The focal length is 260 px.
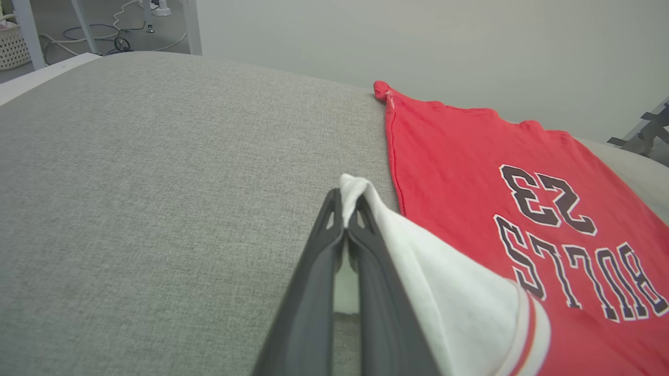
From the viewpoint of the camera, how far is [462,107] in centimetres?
66.1

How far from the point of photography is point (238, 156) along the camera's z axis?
217mm

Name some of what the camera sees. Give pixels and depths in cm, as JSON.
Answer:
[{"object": "garment", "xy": [470, 156], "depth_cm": 28.7}]

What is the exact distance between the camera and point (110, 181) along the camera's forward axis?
179 mm

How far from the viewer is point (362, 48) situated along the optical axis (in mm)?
574

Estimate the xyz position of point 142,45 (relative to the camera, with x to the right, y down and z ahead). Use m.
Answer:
(-0.894, -0.622, 1.141)

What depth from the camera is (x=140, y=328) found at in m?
0.126

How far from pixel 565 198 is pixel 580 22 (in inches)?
19.90

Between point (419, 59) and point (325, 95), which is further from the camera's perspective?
point (419, 59)

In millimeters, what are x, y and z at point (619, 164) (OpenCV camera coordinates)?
(456, -24, 384)

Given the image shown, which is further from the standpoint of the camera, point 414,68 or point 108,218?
point 414,68

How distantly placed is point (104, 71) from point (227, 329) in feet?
1.132

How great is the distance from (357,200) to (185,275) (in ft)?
0.395

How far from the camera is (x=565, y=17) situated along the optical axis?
1.644ft

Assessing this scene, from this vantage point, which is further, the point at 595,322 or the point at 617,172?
the point at 617,172

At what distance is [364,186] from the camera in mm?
96

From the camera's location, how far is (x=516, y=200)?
0.246 metres

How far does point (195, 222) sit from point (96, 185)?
8.1 cm
